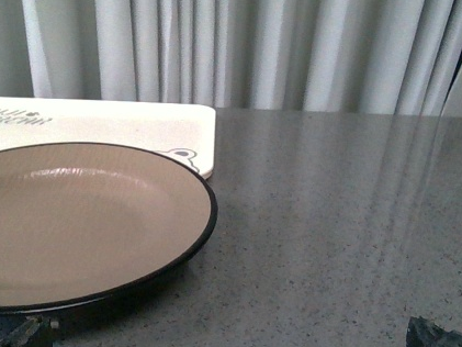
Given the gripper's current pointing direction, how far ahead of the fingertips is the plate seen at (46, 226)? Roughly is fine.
21 centimetres
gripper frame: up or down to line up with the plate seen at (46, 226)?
down
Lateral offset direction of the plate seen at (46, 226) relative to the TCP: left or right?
left
